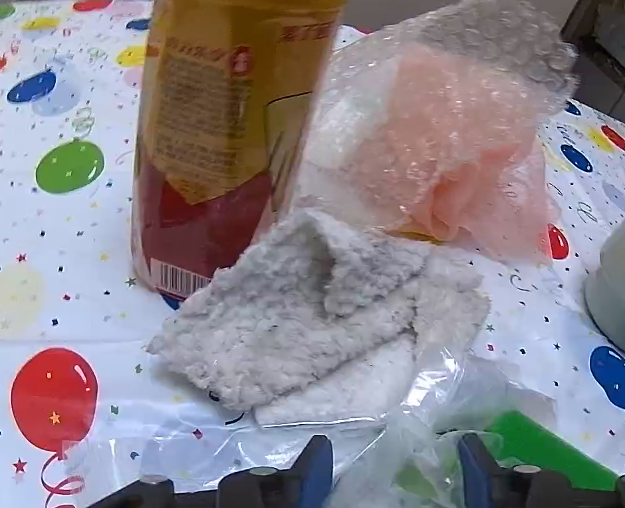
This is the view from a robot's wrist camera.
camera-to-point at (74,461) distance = 154 mm
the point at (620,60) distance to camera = 2255 mm
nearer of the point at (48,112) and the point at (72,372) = the point at (72,372)
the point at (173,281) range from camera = 203 mm
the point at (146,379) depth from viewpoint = 184 mm
